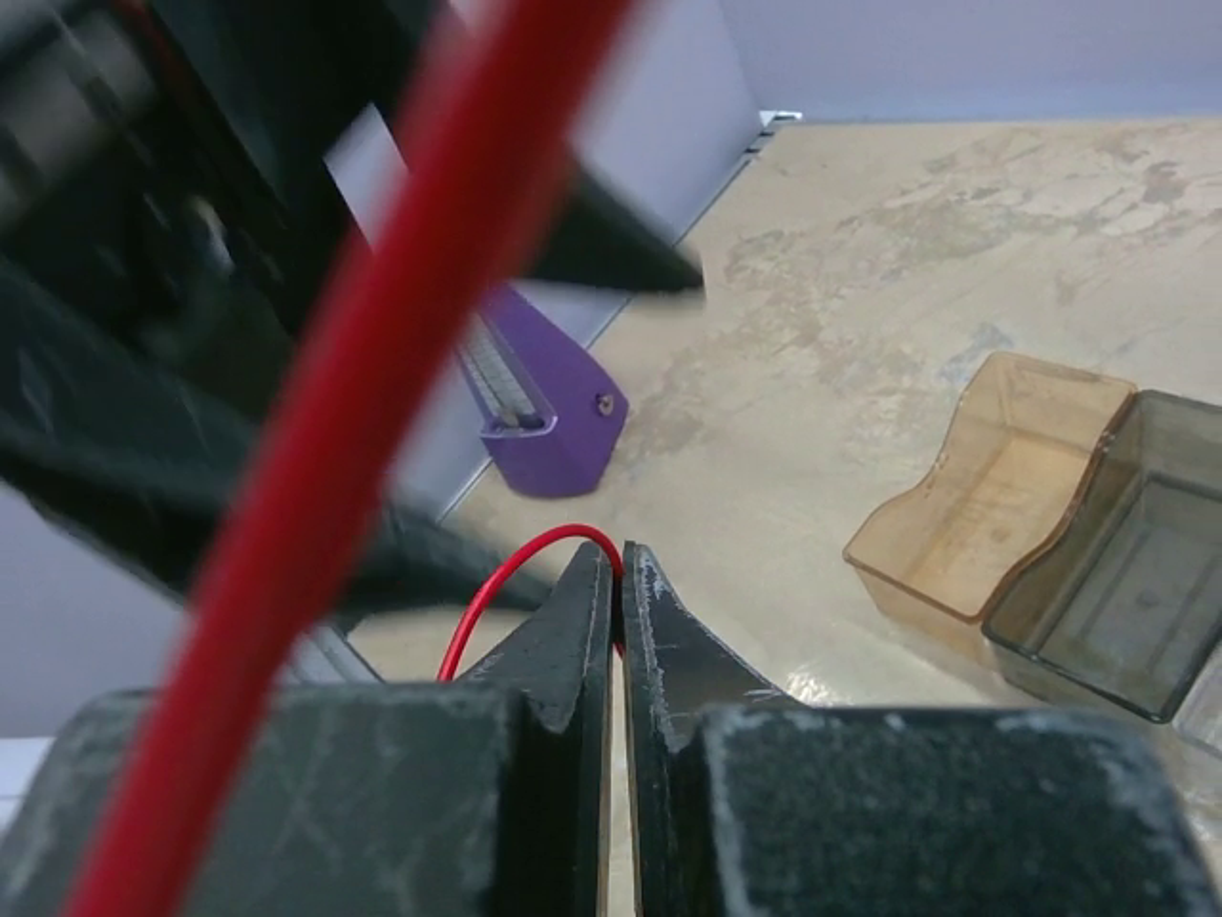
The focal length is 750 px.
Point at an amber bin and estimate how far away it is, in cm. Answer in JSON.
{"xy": [940, 549], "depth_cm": 45.3}
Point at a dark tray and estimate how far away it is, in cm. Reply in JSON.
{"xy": [1114, 619], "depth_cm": 38.6}
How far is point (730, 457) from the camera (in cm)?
57.6
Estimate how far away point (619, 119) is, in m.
0.77
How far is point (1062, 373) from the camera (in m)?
0.41
